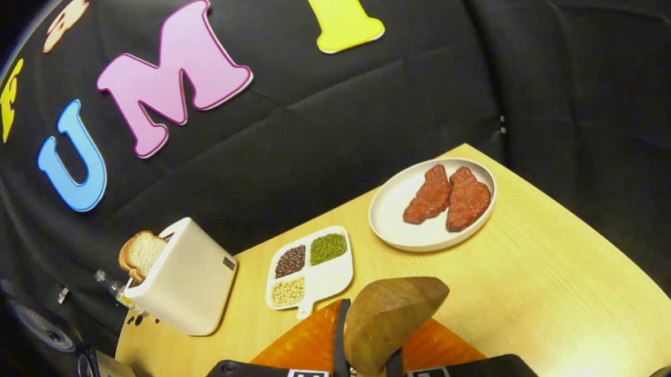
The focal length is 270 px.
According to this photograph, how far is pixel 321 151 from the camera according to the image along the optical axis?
61.1cm

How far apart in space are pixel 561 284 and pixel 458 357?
0.216 m

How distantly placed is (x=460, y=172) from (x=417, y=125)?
30.2 cm

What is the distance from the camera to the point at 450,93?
0.619 m

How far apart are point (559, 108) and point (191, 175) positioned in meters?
0.952

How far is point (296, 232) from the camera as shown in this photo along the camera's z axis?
1.737 feet

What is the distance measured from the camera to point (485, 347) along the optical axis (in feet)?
0.571

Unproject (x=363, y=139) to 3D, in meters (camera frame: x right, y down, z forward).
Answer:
(0.067, -0.136, 0.623)

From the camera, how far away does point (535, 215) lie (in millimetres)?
262

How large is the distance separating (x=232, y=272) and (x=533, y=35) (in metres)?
0.947

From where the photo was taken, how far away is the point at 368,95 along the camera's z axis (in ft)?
1.901

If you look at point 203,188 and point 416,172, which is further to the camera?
point 203,188

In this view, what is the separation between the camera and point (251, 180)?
1.966 ft

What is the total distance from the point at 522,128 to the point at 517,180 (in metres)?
0.455

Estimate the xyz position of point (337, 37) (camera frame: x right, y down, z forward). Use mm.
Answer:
(-6, -388, 507)

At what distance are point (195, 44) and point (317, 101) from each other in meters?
0.336

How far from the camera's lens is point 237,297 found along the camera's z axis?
436mm

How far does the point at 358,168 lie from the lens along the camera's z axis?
65.1 centimetres

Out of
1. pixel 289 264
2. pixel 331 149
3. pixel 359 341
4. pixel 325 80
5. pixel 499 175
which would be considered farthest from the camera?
pixel 331 149

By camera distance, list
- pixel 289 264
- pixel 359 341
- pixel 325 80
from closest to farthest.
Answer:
pixel 359 341 → pixel 289 264 → pixel 325 80

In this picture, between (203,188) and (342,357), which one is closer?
(342,357)

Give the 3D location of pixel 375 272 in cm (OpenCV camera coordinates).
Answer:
(5.2, 13.1, 33.7)

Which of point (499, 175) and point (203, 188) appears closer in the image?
point (499, 175)
